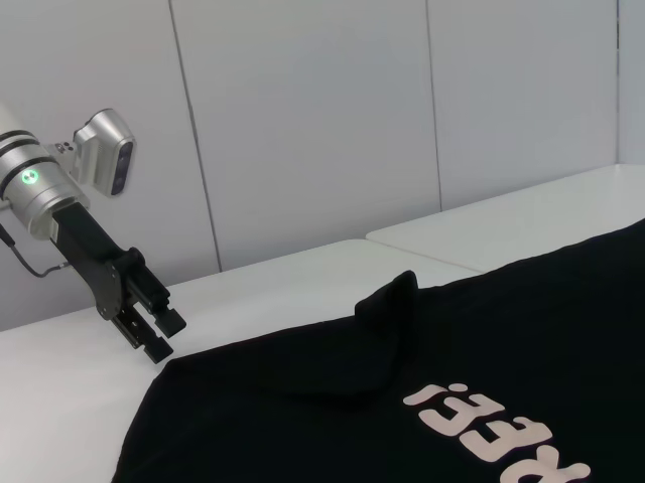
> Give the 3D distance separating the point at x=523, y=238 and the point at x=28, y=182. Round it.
58 cm.
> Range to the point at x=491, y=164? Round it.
106 cm.
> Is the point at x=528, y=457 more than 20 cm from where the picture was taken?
Yes.
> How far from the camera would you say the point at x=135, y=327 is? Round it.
54 cm.
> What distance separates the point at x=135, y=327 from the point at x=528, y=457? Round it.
34 cm.
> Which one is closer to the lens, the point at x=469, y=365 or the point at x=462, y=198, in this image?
The point at x=469, y=365.
